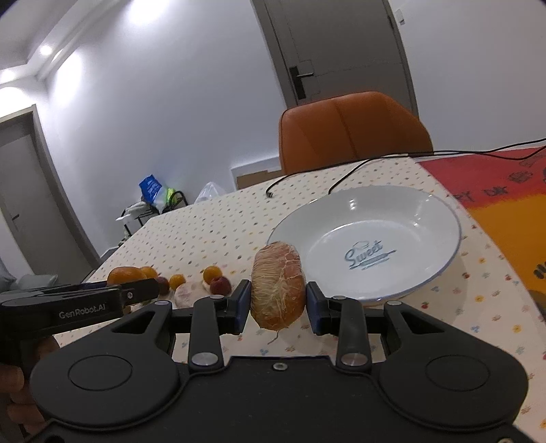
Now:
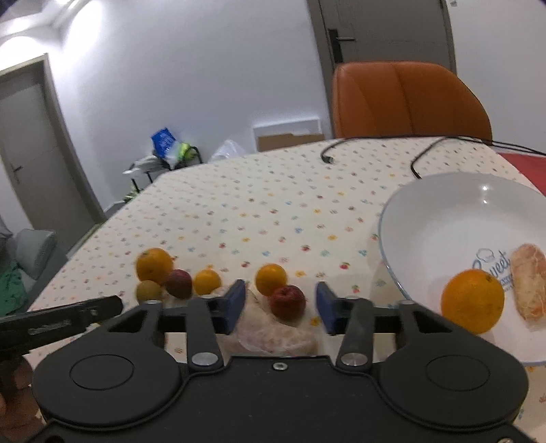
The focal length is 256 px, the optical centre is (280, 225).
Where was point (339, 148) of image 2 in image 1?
[281, 184]
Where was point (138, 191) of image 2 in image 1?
[130, 235]
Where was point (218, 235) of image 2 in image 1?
[187, 257]
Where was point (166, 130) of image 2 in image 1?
[152, 176]
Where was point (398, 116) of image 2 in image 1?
[339, 147]
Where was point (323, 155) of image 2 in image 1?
[267, 191]
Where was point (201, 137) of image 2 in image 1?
[186, 182]
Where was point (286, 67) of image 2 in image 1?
[255, 109]
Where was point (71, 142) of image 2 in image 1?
[64, 190]
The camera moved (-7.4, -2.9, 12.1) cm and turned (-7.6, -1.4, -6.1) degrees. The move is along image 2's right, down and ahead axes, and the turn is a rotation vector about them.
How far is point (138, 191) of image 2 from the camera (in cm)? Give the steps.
Same point in image 1: (130, 235)
Lens distortion: too large to triangulate
Estimated depth ≈ 196.8 cm
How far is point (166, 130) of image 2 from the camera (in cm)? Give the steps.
Same point in image 1: (152, 176)
Lens distortion: too large to triangulate
Estimated depth ≈ 173.8 cm
